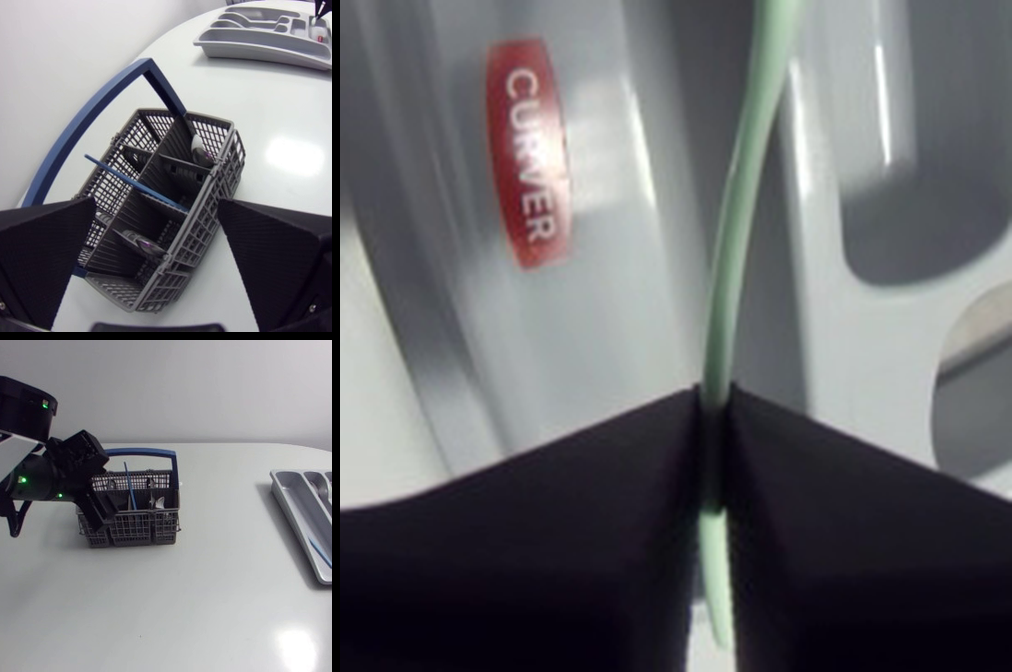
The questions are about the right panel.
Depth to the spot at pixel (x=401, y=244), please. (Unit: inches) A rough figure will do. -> 4in
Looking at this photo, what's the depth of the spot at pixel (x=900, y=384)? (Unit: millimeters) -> 148mm
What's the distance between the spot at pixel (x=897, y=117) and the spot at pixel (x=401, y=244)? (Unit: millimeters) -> 104mm
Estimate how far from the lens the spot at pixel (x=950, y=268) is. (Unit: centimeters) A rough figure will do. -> 14cm
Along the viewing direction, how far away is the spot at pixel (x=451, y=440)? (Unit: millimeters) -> 127mm
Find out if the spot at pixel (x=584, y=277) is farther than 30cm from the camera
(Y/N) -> N
